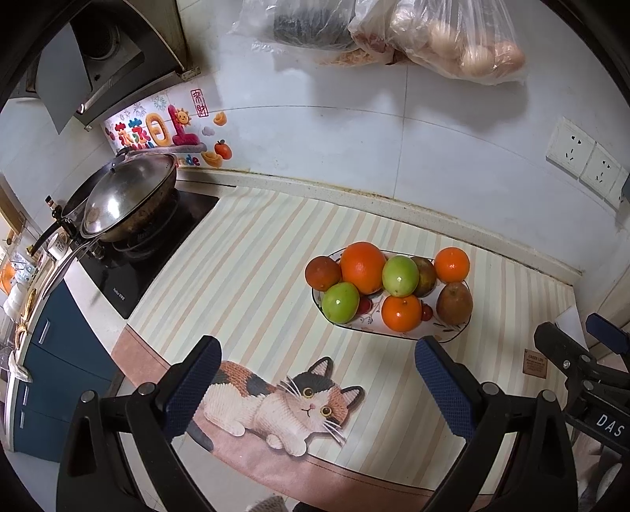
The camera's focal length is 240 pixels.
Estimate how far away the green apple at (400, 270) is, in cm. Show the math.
Actual span ≈ 6.0 cm
Edge pixels: (400, 255), (400, 297)
Span in pixels = 297 - 255 = 42 px
Depth = focal length · actual span / span in pixels = 240 · 6.0 / 42 = 34.3 cm
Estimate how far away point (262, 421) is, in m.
0.308
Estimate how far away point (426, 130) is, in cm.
33.5
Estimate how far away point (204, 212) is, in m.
0.594
